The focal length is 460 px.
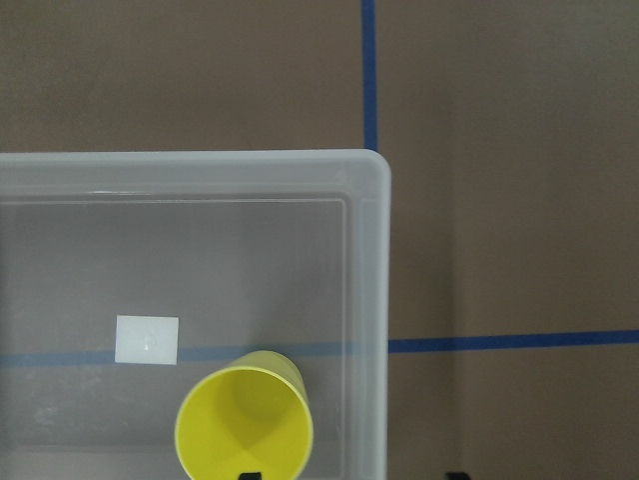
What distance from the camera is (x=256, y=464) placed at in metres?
0.293

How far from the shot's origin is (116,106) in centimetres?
33.8

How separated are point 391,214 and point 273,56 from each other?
0.475 feet

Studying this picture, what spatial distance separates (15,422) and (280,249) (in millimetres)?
230

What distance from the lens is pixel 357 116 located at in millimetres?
342

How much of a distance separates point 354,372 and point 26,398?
239 mm

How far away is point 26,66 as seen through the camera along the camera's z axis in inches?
13.25

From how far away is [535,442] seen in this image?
0.344 metres

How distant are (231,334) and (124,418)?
98 mm

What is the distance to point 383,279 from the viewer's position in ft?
0.802

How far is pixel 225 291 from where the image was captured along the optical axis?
1.112 ft

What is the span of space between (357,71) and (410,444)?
27.7cm

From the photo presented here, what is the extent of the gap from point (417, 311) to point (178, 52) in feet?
0.847

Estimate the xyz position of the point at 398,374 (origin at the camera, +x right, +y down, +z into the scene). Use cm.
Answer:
(5.8, 9.7, 34.2)

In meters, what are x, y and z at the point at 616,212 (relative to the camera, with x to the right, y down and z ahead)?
(0.221, -0.023, 0.346)

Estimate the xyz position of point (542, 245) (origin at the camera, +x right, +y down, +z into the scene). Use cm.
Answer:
(16.5, 0.2, 34.5)

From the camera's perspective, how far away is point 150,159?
0.812ft

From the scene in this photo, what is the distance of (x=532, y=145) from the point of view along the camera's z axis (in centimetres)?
34.4
